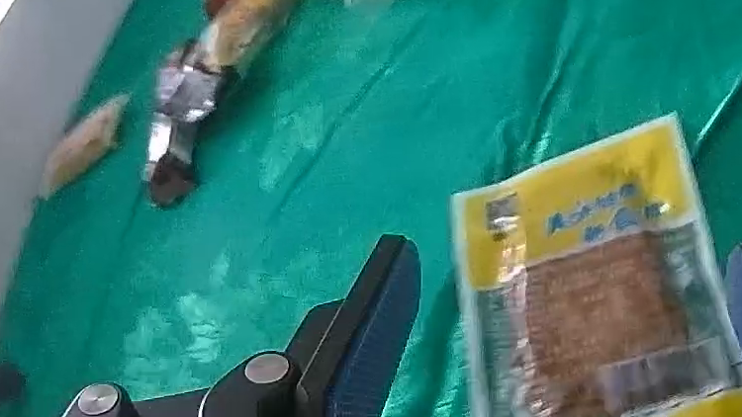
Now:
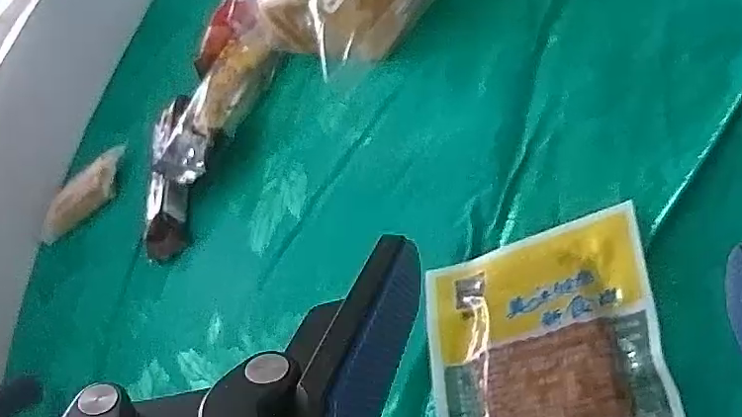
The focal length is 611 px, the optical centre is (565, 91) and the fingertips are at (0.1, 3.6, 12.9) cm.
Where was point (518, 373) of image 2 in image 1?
[558, 292]
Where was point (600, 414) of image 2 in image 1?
[649, 332]
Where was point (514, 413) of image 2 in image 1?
[556, 335]
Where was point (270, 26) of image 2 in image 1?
out of view
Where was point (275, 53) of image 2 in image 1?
out of view
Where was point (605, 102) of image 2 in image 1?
[642, 22]
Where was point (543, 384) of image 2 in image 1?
[587, 303]
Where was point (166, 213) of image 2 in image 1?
[172, 155]
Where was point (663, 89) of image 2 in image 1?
[701, 9]
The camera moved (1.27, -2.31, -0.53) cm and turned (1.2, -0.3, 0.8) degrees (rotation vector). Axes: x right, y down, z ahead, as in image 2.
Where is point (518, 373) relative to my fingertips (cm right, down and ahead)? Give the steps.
Same point in image 1: (558, 292)
Lens distortion: too large to triangulate
Depth ≈ 15.7 cm
Right of the camera ≈ -1.3 cm
Down from the camera ≈ 7.9 cm
From the fingertips = (right, down, depth) − fingertips = (-1.3, 7.9, 15.7) − (0.1, 3.6, 12.9) = (-1.4, 4.3, 2.8) cm
Between the fingers? no
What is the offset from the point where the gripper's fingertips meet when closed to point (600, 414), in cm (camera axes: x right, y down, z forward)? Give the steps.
Same point in image 1: (649, 332)
Lens distortion: too large to triangulate
Depth ≈ 14.1 cm
Right of the camera ≈ 0.9 cm
Down from the camera ≈ 8.3 cm
From the fingertips = (right, down, depth) − fingertips = (0.9, 8.3, 14.1) − (0.1, 3.6, 12.9) = (0.8, 4.7, 1.2) cm
Between the fingers? no
